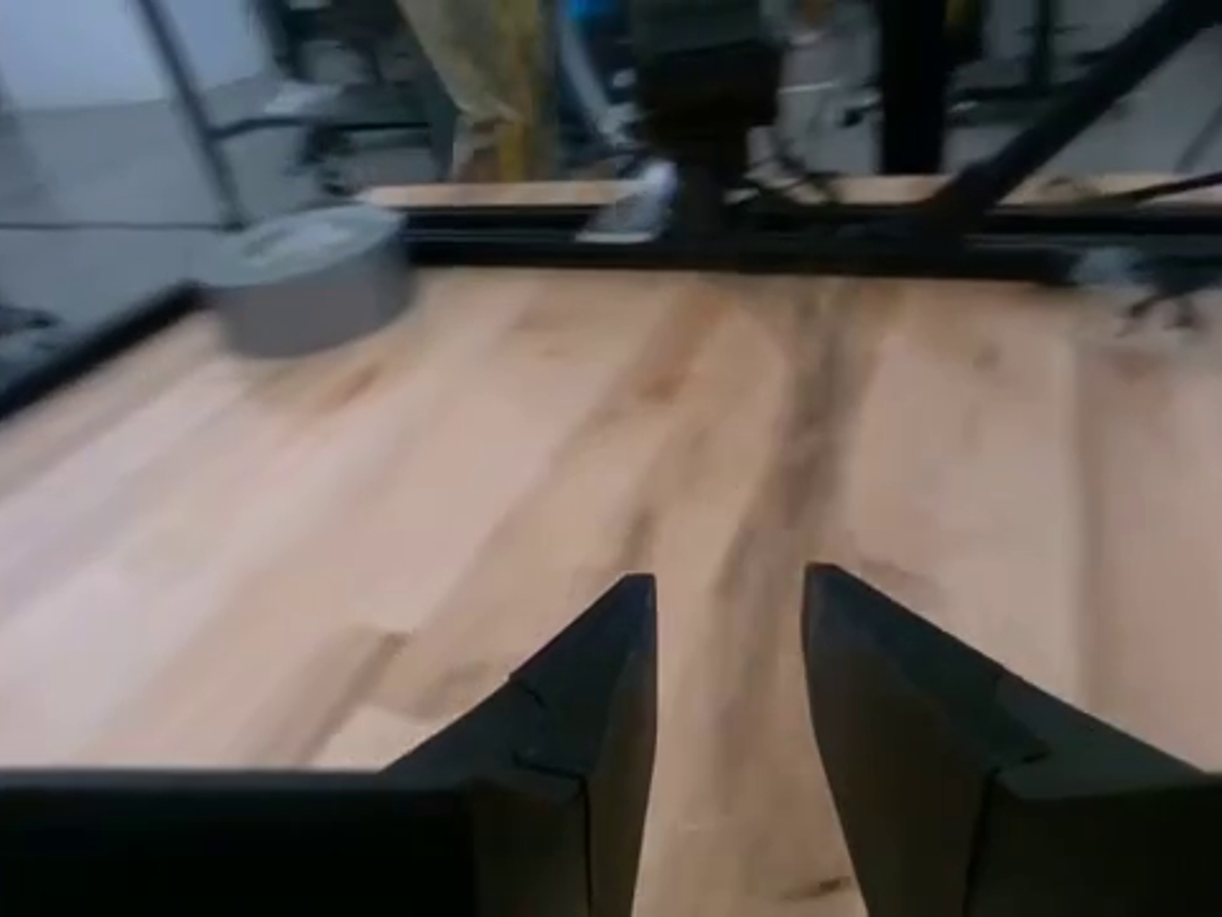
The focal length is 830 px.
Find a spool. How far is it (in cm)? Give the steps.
Location: (304, 278)
Endpoints: (209, 307), (406, 258)
Span in pixels = √((406 - 209)² + (307 - 258)²) = 203 px
Actual span ≈ 12.4 cm
Distance from the camera = focal length × actual span / span in pixels = 830 × 12.4 / 203 = 50.7 cm
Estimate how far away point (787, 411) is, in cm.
39.2
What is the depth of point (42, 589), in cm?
35.5
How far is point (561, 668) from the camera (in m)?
0.074
